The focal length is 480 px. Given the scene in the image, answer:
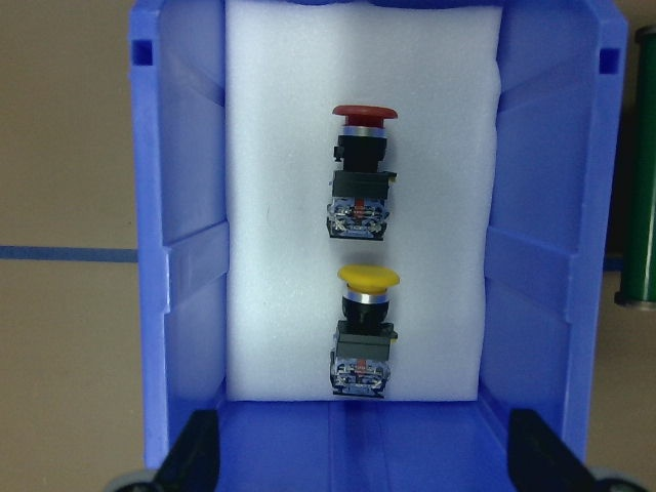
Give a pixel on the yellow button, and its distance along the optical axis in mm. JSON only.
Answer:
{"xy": [364, 328], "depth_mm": 289}

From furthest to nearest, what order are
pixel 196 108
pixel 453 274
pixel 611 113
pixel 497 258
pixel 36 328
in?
1. pixel 36 328
2. pixel 453 274
3. pixel 497 258
4. pixel 196 108
5. pixel 611 113

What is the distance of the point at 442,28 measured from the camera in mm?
292

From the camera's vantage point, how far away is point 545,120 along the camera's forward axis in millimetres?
237

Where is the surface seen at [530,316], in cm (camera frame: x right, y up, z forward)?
(10.4, -3.6, 24.8)

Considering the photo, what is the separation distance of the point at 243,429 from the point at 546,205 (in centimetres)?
21.7

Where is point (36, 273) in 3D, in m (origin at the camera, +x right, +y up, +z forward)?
(-0.215, -0.018, 0.346)

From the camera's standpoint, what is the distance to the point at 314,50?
294 millimetres

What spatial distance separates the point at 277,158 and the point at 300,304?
0.318 ft

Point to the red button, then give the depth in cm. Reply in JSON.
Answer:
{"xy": [359, 169], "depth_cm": 27.7}

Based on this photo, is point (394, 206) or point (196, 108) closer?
point (196, 108)

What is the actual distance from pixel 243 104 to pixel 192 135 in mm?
66

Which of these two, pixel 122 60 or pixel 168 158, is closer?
pixel 168 158

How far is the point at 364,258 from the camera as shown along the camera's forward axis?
0.312 metres

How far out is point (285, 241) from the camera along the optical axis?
311mm

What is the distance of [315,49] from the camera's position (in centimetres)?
29.4

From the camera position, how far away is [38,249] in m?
0.344

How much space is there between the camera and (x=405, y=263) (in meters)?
0.313

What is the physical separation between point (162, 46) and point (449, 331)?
237 millimetres
